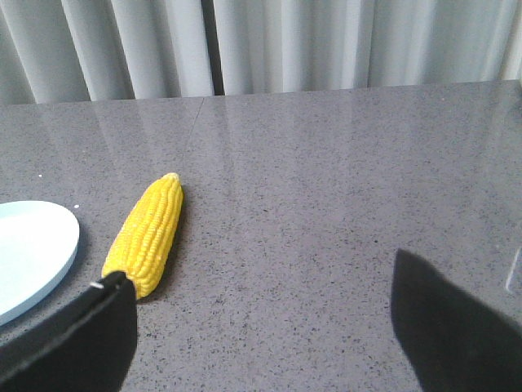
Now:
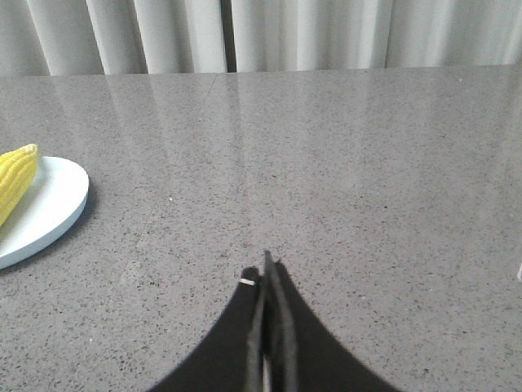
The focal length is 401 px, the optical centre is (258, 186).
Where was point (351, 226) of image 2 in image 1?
[343, 264]
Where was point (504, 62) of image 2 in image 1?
[484, 78]
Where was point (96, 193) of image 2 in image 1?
[88, 236]
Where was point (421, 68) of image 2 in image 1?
[404, 86]
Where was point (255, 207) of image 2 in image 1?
[248, 245]
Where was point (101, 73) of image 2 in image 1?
[87, 100]
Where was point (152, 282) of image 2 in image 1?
[148, 333]
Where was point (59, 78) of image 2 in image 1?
[45, 107]
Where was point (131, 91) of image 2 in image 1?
[118, 119]
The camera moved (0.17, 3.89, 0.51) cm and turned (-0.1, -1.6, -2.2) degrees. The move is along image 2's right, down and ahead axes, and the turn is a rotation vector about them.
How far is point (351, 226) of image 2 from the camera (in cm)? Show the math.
Same point in image 1: (343, 264)
Lens distortion: small
Without the rotation = (343, 264) rotated by (0.1, 1.6, 2.2) degrees = (352, 267)
Disparity in y = 267 − 226 = 41 px
Pixels from centre = 267 − 186 = 81 px
Depth = (focal length × move down − pixels from centre × move ahead) / disparity = (401 × 3.89 − 81 × 0.51) / 41 = (1559.89 − 41.31) / 41 = 1518.58 / 41 = 37.0 cm
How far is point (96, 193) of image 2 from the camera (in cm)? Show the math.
Same point in image 1: (88, 236)
Lens distortion: small
Without the rotation = (88, 236) rotated by (0.1, 1.6, 2.2) degrees = (99, 228)
Disparity in y = 228 − 193 = 35 px
Pixels from centre = 228 − 186 = 42 px
Depth = (focal length × move down − pixels from centre × move ahead) / disparity = (401 × 3.89 − 42 × 0.51) / 35 = (1559.89 − 21.42) / 35 = 1538.47 / 35 = 44.0 cm
